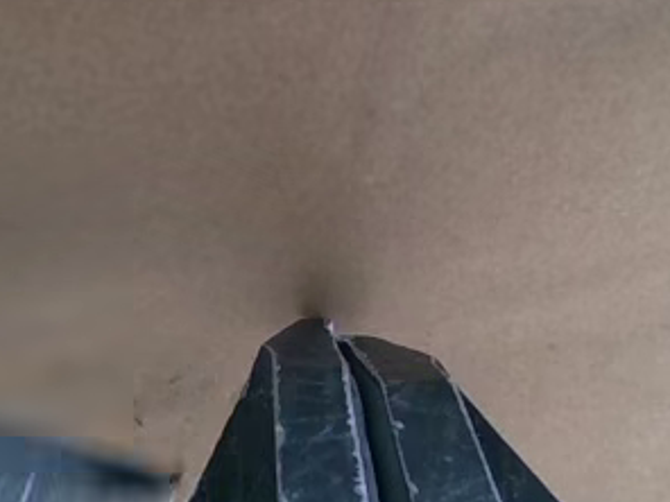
[request] Which lies at a shorter distance from the camera: the spot at pixel (x=315, y=236) or the spot at pixel (x=247, y=1)?
[reply] The spot at pixel (x=247, y=1)
[request] Report the depth value at the paper @ (x=234, y=120).
[reply] 0.079 m
[request] Along the viewing direction, how far away is the spot at pixel (x=170, y=136)?
[reply] 0.078 m
